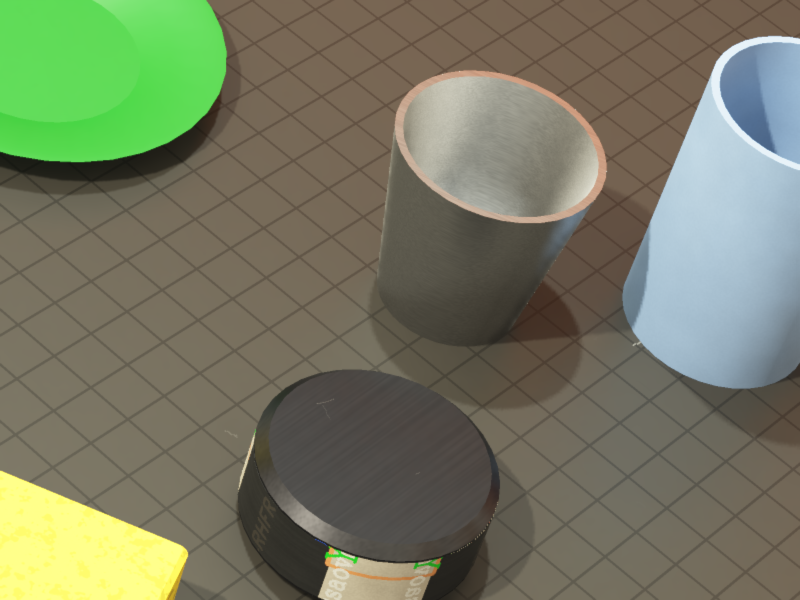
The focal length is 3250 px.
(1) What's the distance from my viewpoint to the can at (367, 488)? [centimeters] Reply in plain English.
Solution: 107.6 cm from the camera.
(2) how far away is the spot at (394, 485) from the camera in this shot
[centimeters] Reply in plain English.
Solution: 108.0 cm from the camera.
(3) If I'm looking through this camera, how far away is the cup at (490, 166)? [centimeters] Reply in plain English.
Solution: Depth: 119.7 cm.
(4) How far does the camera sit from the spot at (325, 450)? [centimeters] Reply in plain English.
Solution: Somewhere near 108.4 cm.
